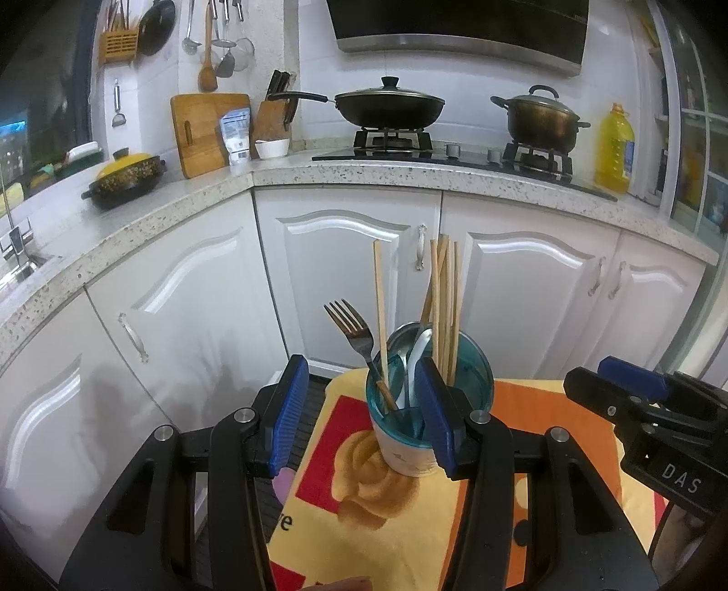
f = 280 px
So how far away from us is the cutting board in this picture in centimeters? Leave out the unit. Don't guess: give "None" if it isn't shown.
67.2
